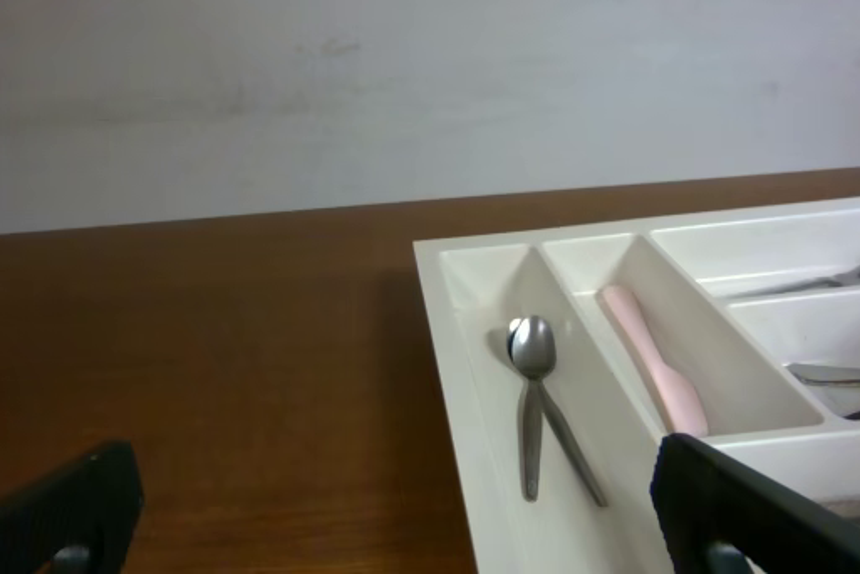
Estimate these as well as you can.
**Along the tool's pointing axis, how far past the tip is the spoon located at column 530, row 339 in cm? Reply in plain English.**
23 cm from the fingertips.

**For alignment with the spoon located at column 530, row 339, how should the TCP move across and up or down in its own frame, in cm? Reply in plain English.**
Shift 9 cm to the right and 13 cm down.

